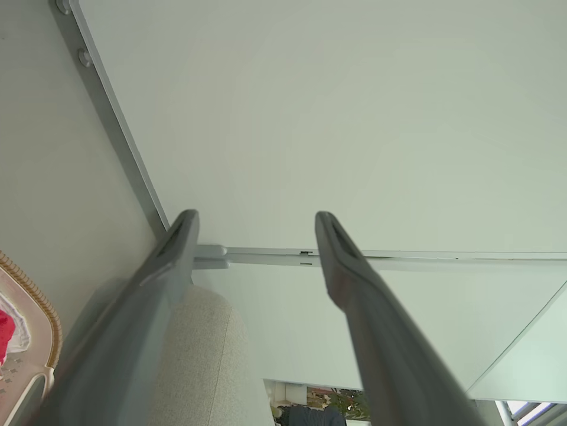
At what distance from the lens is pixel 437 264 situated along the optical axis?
0.862m

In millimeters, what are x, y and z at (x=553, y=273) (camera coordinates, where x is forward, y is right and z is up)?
(855, 760, -170)

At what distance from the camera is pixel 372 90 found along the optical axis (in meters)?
0.593

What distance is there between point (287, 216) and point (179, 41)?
480 mm

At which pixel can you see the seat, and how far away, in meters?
(201, 355), 0.539 meters

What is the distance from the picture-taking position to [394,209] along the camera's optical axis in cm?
76.9

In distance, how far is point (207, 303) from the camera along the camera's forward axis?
63.7cm

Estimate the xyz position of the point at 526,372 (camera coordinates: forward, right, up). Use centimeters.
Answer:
(120.7, 99.8, -65.3)

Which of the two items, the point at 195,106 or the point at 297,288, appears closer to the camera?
the point at 195,106

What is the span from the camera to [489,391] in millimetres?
1309

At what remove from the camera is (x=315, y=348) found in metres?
1.204

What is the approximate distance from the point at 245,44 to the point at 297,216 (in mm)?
432

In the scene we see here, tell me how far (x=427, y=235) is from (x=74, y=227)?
0.875 m

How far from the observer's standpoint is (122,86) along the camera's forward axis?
0.595 metres

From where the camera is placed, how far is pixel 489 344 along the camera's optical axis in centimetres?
109.5

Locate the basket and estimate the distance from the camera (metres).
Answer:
(18,278), 0.316 metres

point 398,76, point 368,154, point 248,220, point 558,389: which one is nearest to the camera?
point 398,76

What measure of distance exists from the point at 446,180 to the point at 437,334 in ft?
2.153

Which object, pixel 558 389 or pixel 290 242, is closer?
pixel 290 242
